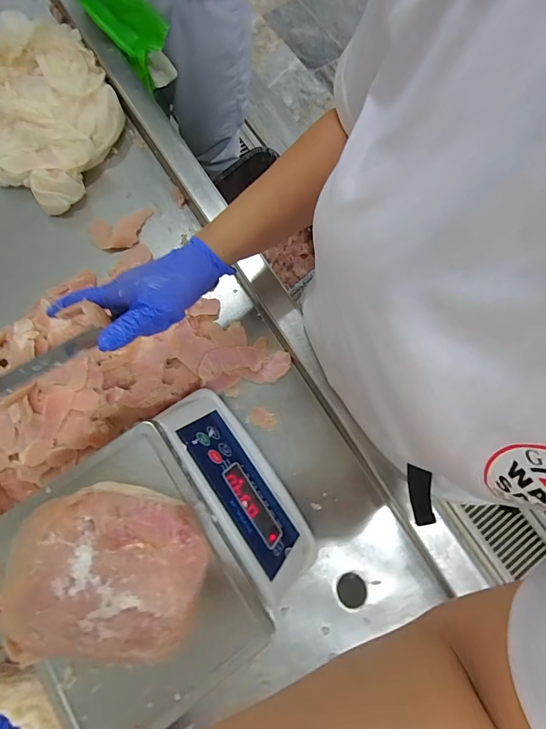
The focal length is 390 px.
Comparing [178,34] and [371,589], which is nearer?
[371,589]

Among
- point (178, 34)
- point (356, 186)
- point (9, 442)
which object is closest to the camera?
point (356, 186)

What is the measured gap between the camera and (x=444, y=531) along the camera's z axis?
1.498ft

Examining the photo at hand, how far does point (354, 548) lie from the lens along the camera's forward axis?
49.7 centimetres

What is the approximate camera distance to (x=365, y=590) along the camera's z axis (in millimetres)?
492

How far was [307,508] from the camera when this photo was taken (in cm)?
50.0

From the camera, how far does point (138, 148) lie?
22.03 inches

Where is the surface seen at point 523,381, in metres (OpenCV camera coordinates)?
(0.122, 0.007, 0.194)

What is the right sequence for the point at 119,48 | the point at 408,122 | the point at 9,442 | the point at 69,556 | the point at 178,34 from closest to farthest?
1. the point at 408,122
2. the point at 69,556
3. the point at 9,442
4. the point at 119,48
5. the point at 178,34

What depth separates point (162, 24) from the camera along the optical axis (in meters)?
0.559

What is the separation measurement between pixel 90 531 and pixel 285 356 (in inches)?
11.83

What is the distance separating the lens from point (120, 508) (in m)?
0.282

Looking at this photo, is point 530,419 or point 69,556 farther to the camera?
point 69,556

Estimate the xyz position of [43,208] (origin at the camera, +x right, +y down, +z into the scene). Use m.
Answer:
(-0.340, -0.233, 0.543)

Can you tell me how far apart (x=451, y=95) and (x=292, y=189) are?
0.200 m

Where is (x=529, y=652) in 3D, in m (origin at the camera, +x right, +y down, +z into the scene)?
(0.126, 0.139, 0.212)

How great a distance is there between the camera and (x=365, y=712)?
0.726ft

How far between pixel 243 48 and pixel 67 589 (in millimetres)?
951

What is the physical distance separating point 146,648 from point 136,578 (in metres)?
0.046

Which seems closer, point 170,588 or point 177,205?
point 170,588

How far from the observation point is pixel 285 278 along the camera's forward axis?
1054mm

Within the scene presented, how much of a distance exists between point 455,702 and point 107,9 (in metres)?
0.845

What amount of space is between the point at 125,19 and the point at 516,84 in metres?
0.664
